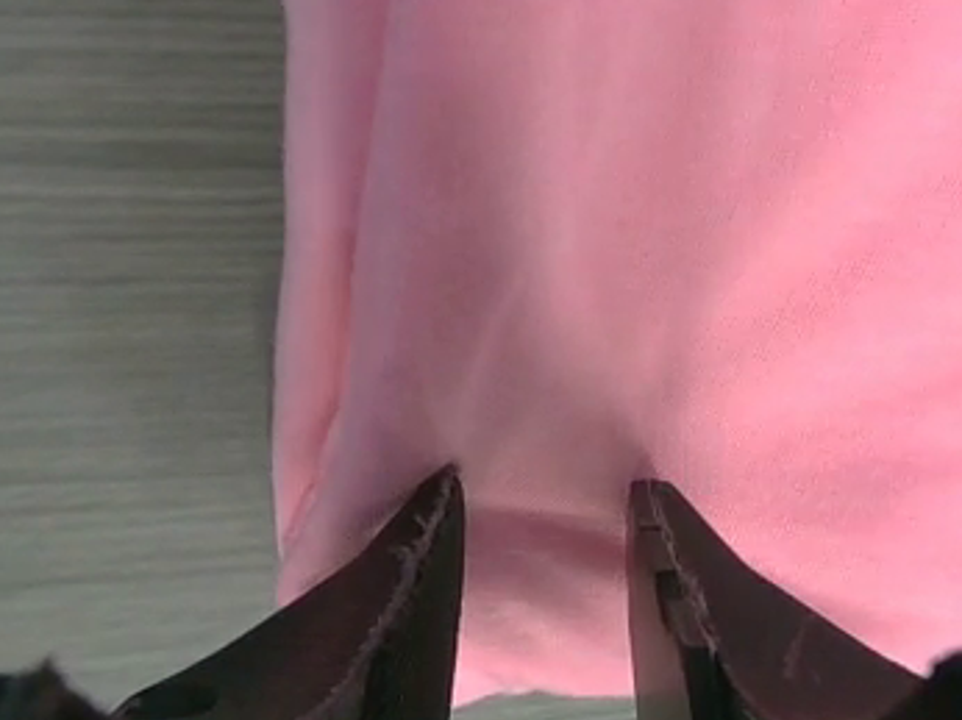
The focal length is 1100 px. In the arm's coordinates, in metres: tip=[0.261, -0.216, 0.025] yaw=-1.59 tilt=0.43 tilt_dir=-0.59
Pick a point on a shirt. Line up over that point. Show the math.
Shirt: at (879, 112)
Going straight down, the gripper lands at: (528, 445)
Offset right in the image ≈ 0.049 m
Offset up in the image ≈ 0.047 m
Image right, in the arm's axes = (cos(yaw), sin(yaw)) = (cos(-1.59), sin(-1.59)) = (-0.019, -1.000)
Image up, in the arm's axes = (-sin(yaw), cos(yaw)) = (1.000, -0.019)
Move = offset right × image right + offset up × image up = 0.049 × (-0.019, -1.000) + 0.047 × (1.000, -0.019) = (0.046, -0.050) m
New position = tip + move = (0.261, -0.216) + (0.046, -0.050) = (0.307, -0.266) m
Length of the move = √(0.046² + (-0.050)²) = 0.068 m
Already lined up (within 0.02 m)? 0.068 ≥ 0.02, so no
